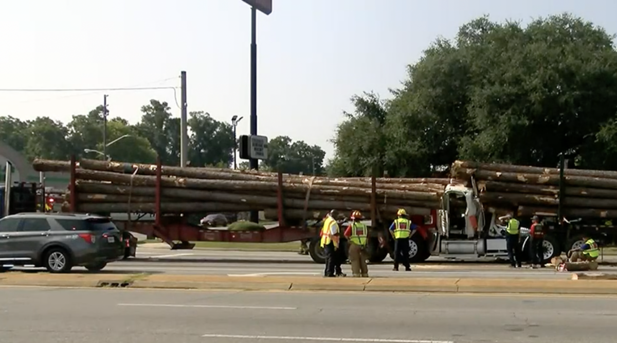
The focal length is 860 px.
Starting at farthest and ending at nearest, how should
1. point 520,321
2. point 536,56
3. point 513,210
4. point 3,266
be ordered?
point 536,56 > point 513,210 > point 3,266 > point 520,321

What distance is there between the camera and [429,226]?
2531 centimetres

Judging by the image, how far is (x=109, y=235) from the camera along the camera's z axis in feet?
69.6

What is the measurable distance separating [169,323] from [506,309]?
17.1 feet

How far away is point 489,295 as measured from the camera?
1541 cm

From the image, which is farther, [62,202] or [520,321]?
[62,202]

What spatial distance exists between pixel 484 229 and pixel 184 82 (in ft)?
67.5

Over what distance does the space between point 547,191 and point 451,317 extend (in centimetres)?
1418

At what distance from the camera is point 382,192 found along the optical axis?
25.5 m

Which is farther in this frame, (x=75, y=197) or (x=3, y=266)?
(x=75, y=197)

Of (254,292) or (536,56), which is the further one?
(536,56)

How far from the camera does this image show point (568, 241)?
80.9 feet

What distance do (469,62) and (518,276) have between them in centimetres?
2518

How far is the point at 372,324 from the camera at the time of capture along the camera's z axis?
11961mm

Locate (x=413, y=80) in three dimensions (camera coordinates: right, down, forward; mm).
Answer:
(5564, -4802, 45562)

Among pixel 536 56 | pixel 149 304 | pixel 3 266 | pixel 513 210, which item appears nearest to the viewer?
pixel 149 304

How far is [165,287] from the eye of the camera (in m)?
17.3

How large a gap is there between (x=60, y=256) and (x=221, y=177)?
7.28 m

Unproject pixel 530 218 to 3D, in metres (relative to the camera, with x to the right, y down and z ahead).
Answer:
(6.66, 1.41, 25.78)

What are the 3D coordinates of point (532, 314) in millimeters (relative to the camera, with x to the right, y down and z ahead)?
(3330, 2122, 12805)

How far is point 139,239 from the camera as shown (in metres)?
45.4

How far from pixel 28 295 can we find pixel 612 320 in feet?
33.8

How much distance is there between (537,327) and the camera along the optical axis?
11.5m
